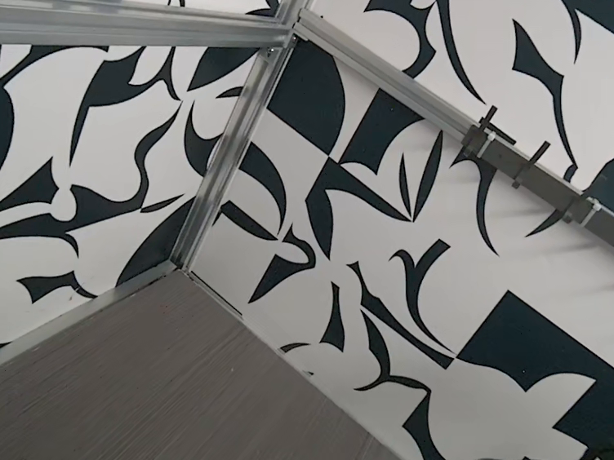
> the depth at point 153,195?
81.3cm.
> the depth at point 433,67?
75.6cm.
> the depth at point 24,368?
66.3cm.
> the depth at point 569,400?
79.9cm.
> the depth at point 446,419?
88.6cm.
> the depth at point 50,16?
42.9cm.
